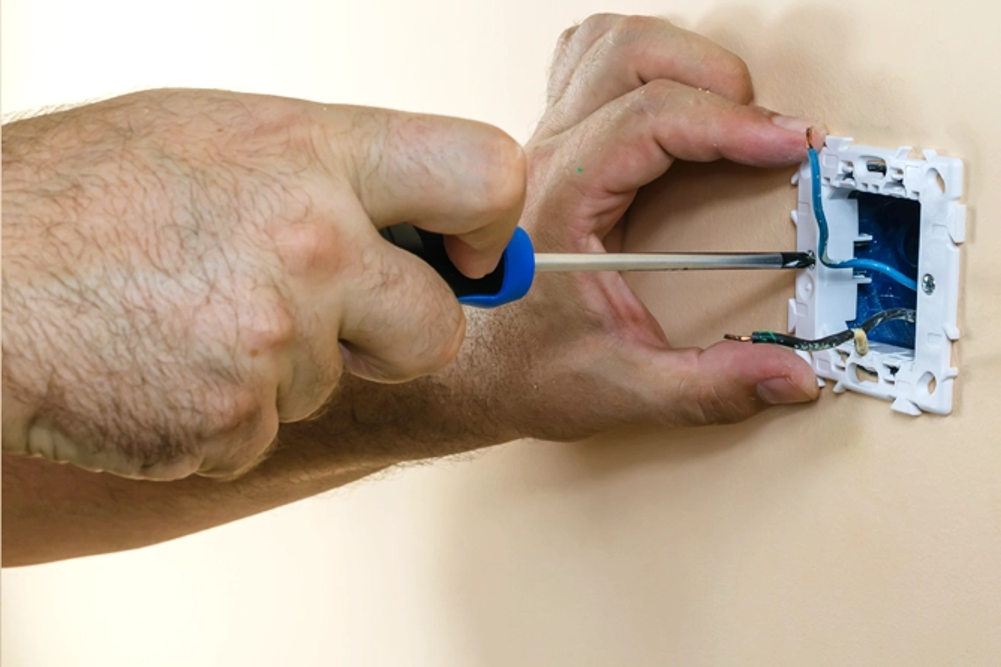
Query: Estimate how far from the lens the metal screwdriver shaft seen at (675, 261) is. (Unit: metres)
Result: Roughly 0.480 m.
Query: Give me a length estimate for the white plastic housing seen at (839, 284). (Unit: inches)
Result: Roughly 3.1 in.
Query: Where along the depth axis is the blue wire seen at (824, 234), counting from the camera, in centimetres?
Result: Roughly 48.6 cm.
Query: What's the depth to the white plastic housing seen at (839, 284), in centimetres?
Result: Roughly 49.7 cm.
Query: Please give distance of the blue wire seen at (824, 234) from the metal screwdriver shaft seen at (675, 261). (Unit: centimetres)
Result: Roughly 4.7 cm.
